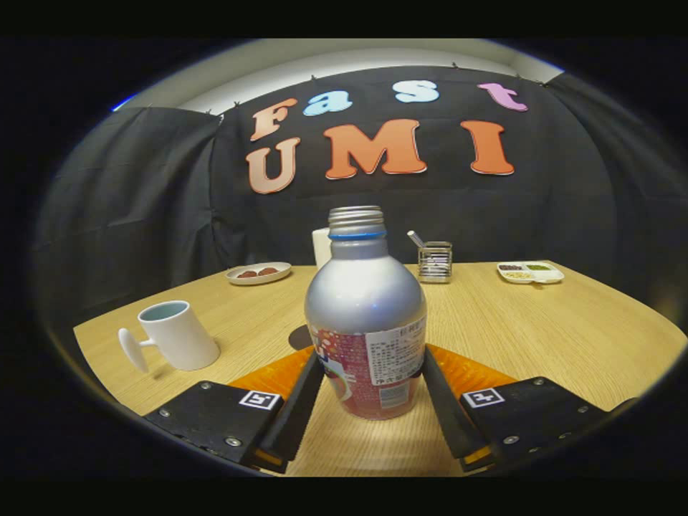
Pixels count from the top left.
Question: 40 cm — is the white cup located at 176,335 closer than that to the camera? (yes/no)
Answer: yes

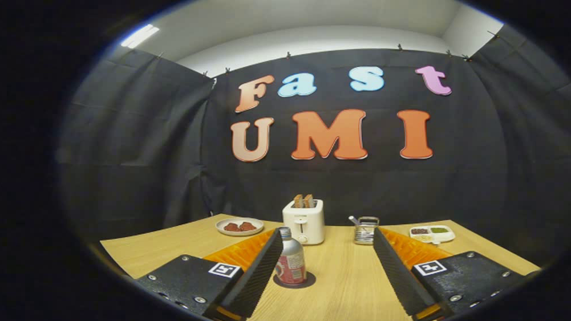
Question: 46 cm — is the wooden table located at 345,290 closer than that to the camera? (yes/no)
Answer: yes

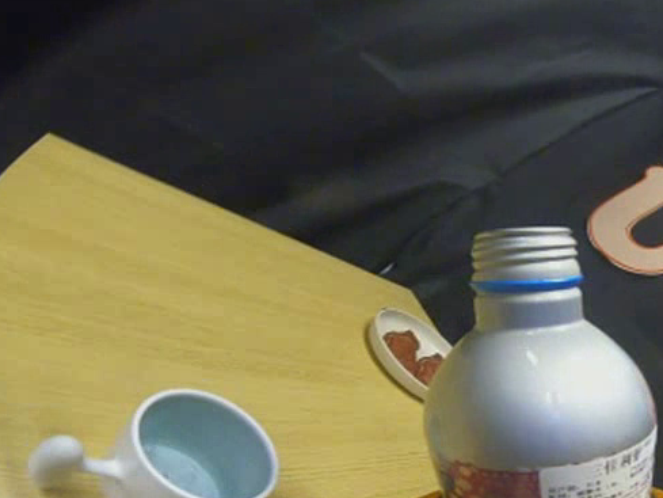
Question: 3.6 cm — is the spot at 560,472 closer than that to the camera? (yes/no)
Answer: no

